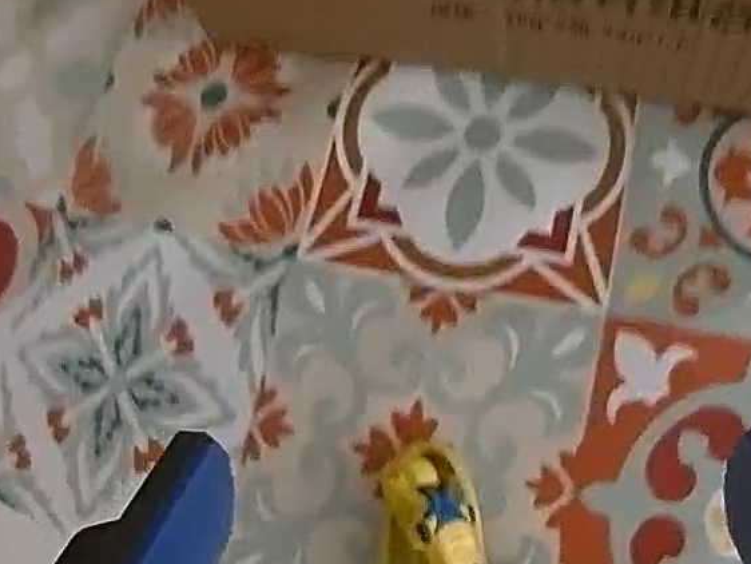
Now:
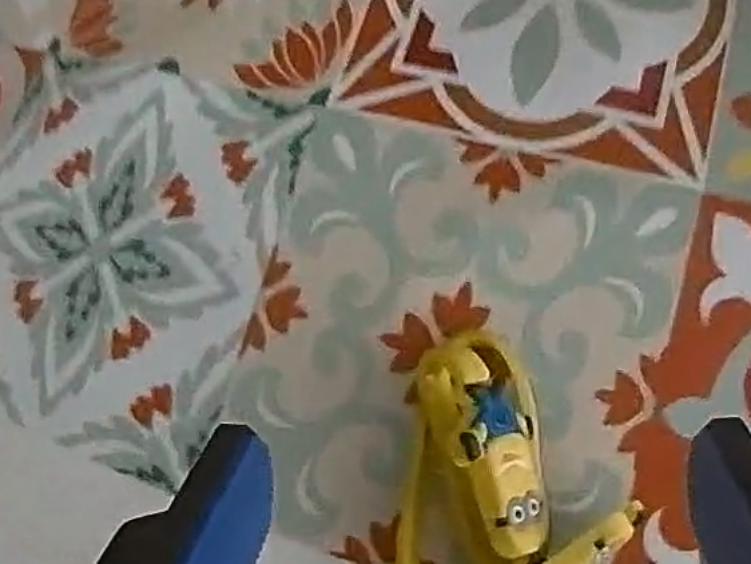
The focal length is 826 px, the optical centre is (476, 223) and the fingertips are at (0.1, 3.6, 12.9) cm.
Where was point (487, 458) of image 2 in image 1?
[438, 540]
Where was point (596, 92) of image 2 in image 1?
[516, 237]
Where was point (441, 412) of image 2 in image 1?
[401, 507]
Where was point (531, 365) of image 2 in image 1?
[471, 464]
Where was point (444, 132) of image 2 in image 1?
[393, 277]
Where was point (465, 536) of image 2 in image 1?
out of view
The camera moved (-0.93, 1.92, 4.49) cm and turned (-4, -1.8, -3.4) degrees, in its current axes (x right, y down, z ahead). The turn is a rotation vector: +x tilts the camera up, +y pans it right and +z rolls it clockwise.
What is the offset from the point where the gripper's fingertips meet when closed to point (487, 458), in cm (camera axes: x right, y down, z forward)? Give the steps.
In image 1: (438, 540)
Lens distortion: too large to triangulate
Estimated depth: about 14.6 cm
Right of the camera = (x - centre x) * depth / focal length = (487 - 476) * 14.6 / 826 = 0.2 cm
Down from the camera = (y - centre y) * depth / focal length = (458 - 223) * 14.6 / 826 = 4.2 cm
From the fingertips = (right, down, depth) - fingertips = (0.2, 4.2, 14.6) - (0.1, 3.6, 12.9) = (0.1, 0.6, 1.7) cm
Between the fingers? maybe
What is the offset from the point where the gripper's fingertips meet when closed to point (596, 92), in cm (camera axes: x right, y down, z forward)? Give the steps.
In image 1: (516, 237)
Lens distortion: small
Corrected for the turn = (516, 237) rotated by (4, 1.8, 3.4) degrees = (543, 182)
Parallax in y = 182 - 92 = 90 px
Pixels from centre = 182 - 223 = -41 px
Depth = (focal length * move down - pixels from centre * move ahead) / parallax = (826 * 1.92 - (-41) * 4.49) / 90 = (1585.92 - (-184.09)) / 90 = 1770.01 / 90 = 19.7 cm
Right of the camera = (x - centre x) * depth / focal length = (596 - 476) * 19.7 / 826 = 2.9 cm
Down from the camera = (y - centre y) * depth / focal length = (92 - 223) * 19.7 / 826 = -3.1 cm
From the fingertips = (right, down, depth) - fingertips = (2.9, -3.1, 19.7) - (0.1, 3.6, 12.9) = (2.8, -6.7, 6.8) cm
Between the fingers? no
